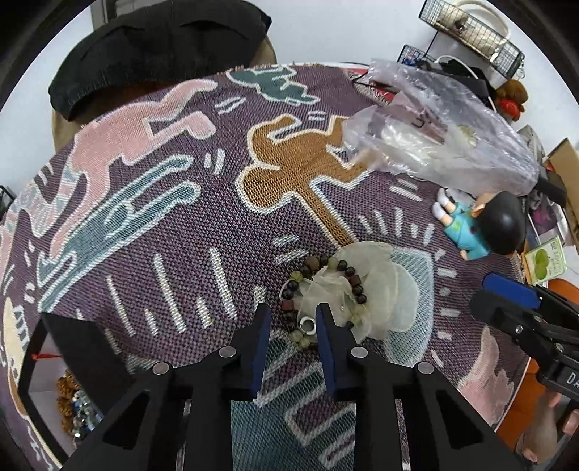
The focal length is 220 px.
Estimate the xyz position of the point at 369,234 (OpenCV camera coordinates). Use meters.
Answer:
(0.066, -0.015, 0.180)

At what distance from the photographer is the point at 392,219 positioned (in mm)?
192

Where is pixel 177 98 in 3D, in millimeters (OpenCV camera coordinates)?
(-141, -189, 200)

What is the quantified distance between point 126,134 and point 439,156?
0.334 metres

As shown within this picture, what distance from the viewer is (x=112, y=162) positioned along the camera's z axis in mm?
173

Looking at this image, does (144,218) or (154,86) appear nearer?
(144,218)

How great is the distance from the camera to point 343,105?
254mm

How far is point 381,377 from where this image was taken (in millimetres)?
63

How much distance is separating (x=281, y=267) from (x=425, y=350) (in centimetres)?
13.9

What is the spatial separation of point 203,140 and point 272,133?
7.2 centimetres

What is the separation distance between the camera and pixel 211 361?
72 millimetres

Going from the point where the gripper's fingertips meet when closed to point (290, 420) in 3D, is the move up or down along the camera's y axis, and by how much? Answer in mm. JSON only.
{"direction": "down", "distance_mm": 80}

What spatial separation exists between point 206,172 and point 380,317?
190mm

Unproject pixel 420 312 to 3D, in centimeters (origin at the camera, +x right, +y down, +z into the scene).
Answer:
(10.9, 5.1, 16.2)

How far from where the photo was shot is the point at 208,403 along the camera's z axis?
0.052 m

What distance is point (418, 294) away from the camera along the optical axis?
0.167 metres

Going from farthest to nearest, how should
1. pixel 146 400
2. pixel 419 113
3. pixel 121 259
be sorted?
1. pixel 419 113
2. pixel 121 259
3. pixel 146 400

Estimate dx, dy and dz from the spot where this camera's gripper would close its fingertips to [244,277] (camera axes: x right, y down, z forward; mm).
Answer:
(-33, -17, 23)

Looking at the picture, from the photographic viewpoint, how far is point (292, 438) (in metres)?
0.115

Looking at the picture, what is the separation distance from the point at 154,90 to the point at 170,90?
10.38 inches

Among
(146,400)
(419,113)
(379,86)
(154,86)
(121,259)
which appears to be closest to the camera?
(146,400)

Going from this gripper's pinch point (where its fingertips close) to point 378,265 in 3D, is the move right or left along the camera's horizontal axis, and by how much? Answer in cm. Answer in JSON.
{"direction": "right", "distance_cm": 6.7}

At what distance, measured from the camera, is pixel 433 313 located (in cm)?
16.3

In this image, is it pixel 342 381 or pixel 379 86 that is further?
pixel 379 86

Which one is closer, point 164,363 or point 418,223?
point 164,363

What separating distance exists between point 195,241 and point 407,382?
0.521 ft

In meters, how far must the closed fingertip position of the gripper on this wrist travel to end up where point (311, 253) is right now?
0.052
